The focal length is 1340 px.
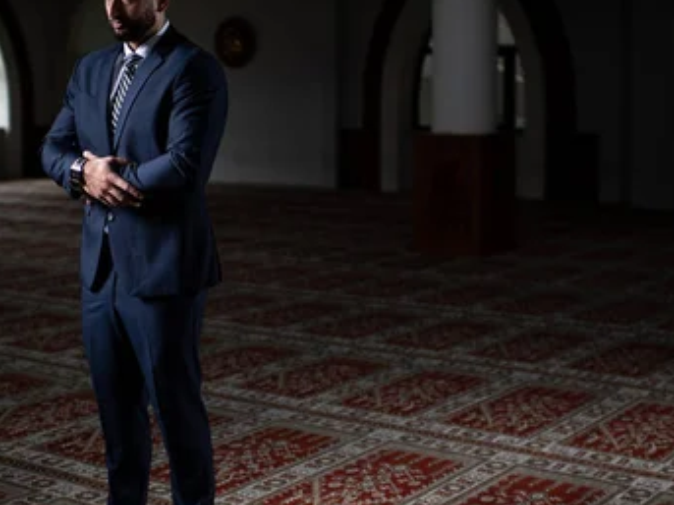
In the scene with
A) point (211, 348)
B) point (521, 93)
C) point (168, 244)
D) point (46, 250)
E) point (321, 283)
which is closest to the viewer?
point (168, 244)

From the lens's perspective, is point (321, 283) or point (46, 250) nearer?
point (321, 283)

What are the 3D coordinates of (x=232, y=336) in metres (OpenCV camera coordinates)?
(-0.50, 0.41, 6.43)

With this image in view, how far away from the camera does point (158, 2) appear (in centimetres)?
290

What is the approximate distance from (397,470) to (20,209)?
9.32m

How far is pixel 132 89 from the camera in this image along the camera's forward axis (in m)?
2.90

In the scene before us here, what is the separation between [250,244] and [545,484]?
6211 mm

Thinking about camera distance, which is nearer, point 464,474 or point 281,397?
point 464,474

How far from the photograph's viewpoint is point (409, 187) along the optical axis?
15203 millimetres

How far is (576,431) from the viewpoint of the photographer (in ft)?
15.4

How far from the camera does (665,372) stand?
5.64 metres

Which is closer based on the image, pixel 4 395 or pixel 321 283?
pixel 4 395

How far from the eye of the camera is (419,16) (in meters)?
14.8

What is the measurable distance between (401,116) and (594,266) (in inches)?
261

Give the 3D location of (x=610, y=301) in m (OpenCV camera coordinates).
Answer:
(1.50, 0.27, 7.45)

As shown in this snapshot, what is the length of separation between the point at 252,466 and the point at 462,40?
5580 millimetres

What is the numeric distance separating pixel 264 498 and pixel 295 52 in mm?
12242

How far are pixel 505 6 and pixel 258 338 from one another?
8.26 meters

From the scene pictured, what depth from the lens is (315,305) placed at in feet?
24.1

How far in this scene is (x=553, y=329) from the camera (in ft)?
21.8

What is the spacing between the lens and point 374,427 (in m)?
4.74

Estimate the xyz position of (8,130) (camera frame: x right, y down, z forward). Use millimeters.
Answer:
(-4175, -1551, 16960)

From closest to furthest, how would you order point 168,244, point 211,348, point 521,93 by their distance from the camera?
point 168,244
point 211,348
point 521,93
